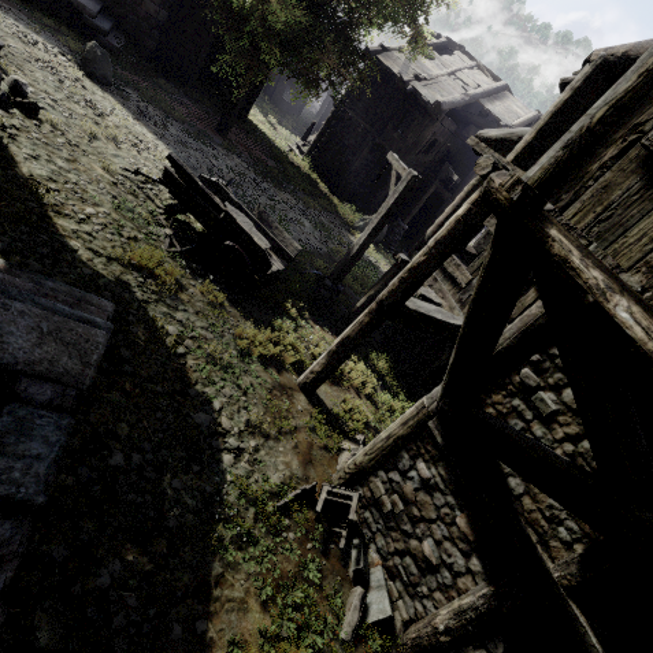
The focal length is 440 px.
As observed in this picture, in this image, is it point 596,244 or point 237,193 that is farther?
point 237,193

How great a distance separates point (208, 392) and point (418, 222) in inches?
921

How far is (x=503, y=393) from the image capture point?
5.57 meters

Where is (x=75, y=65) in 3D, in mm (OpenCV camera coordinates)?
(-7714, -8059, 14703)

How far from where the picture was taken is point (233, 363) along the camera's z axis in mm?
7985

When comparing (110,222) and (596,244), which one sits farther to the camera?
(110,222)

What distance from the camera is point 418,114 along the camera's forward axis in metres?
22.4

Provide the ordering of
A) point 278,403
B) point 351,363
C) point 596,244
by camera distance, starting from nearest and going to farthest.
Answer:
1. point 596,244
2. point 278,403
3. point 351,363

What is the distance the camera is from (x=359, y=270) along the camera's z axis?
56.5 ft

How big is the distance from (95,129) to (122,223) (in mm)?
4021

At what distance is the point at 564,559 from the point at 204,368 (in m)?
5.78

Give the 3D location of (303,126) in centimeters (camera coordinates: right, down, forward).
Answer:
(-169, -1533, 3504)

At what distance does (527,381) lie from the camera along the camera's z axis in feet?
17.4

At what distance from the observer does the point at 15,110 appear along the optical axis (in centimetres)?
998

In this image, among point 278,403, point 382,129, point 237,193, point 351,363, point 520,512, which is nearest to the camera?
point 520,512

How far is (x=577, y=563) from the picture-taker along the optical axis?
4.43 meters

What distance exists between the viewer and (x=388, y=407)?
35.2 feet

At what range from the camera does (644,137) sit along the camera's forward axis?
9.96 ft

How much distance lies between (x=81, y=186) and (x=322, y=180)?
17.7 meters

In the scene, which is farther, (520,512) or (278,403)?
(278,403)

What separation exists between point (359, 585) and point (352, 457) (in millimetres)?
1935

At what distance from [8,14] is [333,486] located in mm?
17418

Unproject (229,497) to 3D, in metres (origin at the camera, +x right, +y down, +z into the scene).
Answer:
(-1.28, 2.27, 5.76)
